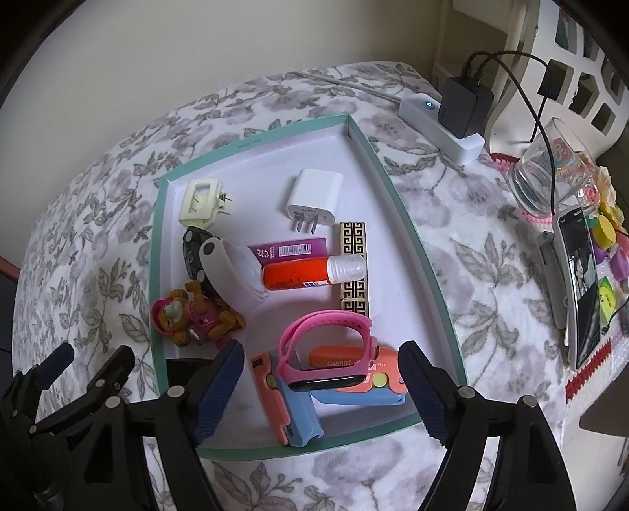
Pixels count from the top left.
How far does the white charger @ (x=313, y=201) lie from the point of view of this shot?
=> 7.5 inches
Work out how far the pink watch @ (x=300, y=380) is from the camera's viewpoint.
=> 4.8 inches
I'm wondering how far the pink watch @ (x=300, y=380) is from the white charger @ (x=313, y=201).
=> 5.3 inches
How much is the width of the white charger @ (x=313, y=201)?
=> 1.6 inches
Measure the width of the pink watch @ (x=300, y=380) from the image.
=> 2.3 inches
